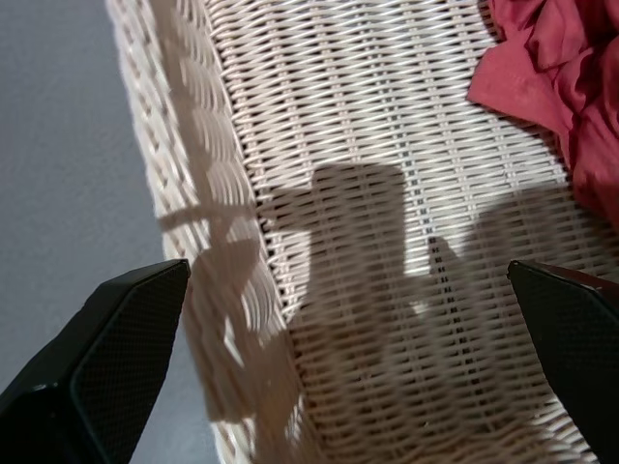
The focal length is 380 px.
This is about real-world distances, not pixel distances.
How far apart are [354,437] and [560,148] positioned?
18.8 cm

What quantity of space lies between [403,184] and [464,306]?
0.237 ft

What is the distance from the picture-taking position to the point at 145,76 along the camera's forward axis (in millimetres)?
149

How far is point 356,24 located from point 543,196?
13.8 centimetres

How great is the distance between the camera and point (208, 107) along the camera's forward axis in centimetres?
17.9

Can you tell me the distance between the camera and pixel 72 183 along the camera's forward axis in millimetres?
606

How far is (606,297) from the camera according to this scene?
75mm

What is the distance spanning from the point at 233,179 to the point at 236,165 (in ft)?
0.04

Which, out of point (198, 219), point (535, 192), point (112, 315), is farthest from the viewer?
point (535, 192)

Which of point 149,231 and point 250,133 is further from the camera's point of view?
point 149,231

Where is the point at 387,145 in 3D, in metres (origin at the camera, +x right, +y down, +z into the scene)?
(0.043, -0.048, 0.203)

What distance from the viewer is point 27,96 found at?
624 millimetres

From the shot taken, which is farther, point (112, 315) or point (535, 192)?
point (535, 192)

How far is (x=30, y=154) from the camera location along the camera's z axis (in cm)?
61.8

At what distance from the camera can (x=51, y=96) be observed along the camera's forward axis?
0.62 metres

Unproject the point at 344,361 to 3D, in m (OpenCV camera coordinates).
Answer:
(0.019, 0.065, 0.195)

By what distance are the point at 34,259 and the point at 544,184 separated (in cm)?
70.3

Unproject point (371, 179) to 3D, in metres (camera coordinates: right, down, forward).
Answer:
(0.034, -0.030, 0.201)

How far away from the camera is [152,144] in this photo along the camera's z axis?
0.485 ft

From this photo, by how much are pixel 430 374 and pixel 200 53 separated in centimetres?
19.8

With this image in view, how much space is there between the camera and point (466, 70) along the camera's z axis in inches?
8.16

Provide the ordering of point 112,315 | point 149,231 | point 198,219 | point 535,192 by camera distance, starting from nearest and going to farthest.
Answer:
point 112,315 < point 198,219 < point 535,192 < point 149,231

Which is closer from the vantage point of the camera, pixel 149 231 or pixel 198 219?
pixel 198 219
